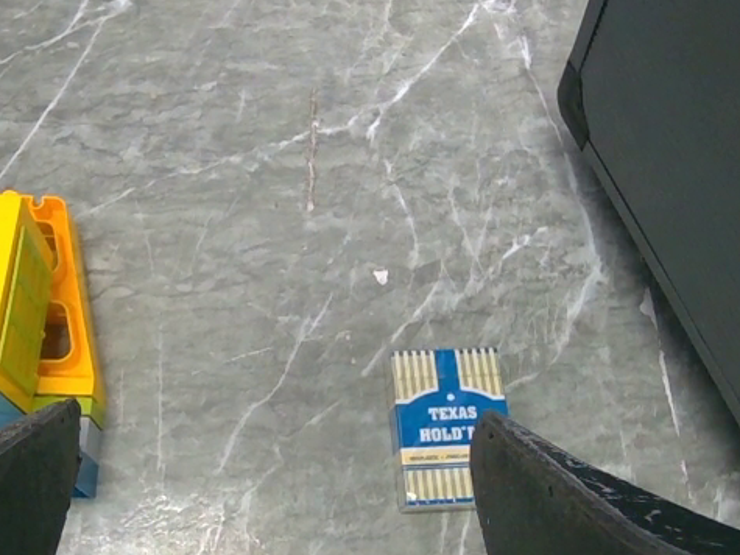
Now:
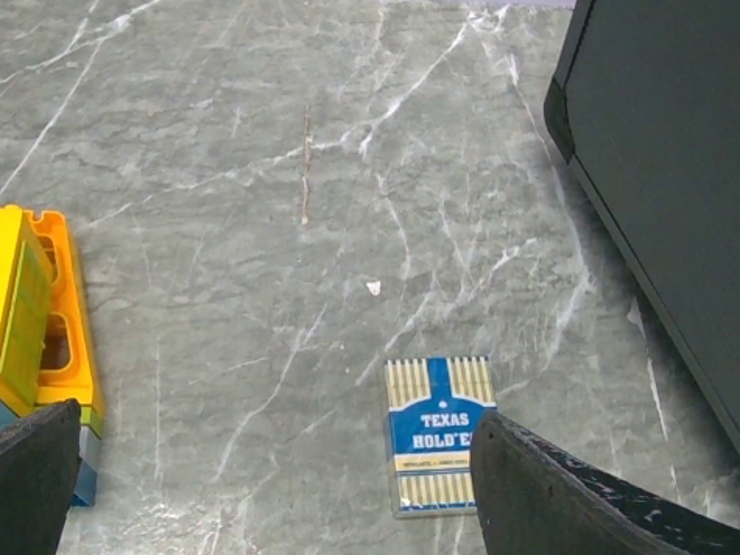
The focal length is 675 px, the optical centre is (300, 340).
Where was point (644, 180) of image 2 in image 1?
[661, 168]
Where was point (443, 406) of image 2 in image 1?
[451, 398]
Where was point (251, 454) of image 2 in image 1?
[255, 446]
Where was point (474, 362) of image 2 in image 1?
[482, 354]
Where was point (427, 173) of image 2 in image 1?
[436, 159]
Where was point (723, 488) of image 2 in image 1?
[735, 484]
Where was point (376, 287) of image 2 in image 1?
[383, 276]
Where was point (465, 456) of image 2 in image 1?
[469, 451]
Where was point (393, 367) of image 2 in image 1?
[400, 358]
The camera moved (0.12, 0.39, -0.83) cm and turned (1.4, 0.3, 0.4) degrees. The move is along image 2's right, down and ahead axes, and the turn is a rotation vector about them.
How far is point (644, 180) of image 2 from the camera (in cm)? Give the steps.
Same point in image 1: (661, 168)
Lens distortion: small
Without the rotation = (661, 168) rotated by (-1.4, -0.3, -0.4) degrees = (653, 183)
Parallax in x = 653 - 644 = 9 px, too small to triangulate
Estimated depth: about 35.9 cm
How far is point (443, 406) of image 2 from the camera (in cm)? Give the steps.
Same point in image 1: (451, 398)
Lens distortion: small
Without the rotation = (451, 398) rotated by (-1.4, -0.3, -0.4) degrees = (448, 414)
Parallax in y = 414 - 406 = 8 px, too small to triangulate
Estimated depth: about 39.3 cm
